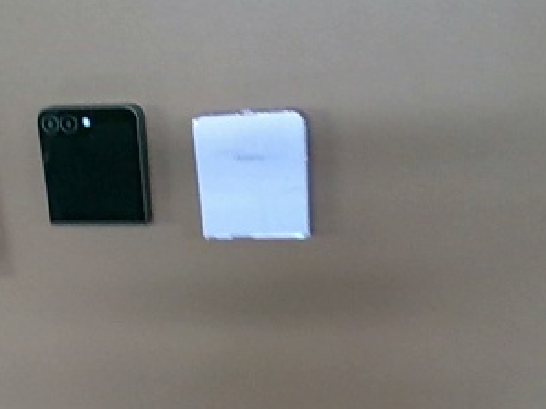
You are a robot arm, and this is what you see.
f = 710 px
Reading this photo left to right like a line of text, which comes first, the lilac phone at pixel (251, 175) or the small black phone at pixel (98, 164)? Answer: the small black phone
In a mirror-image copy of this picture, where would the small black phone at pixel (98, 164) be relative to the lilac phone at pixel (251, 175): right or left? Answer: right
